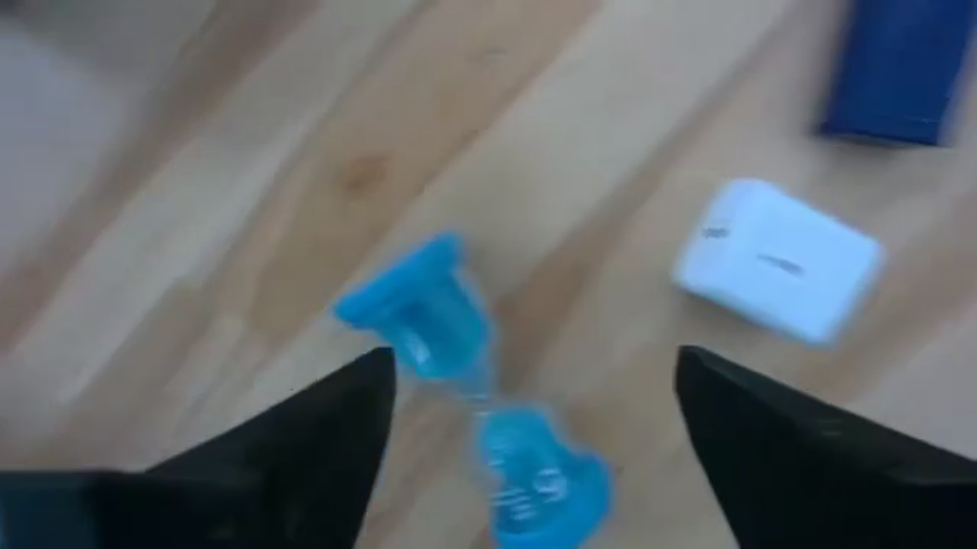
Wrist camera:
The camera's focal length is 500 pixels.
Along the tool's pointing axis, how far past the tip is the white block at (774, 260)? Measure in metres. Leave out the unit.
0.045

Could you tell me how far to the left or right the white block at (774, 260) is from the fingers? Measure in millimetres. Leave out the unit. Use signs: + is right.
75

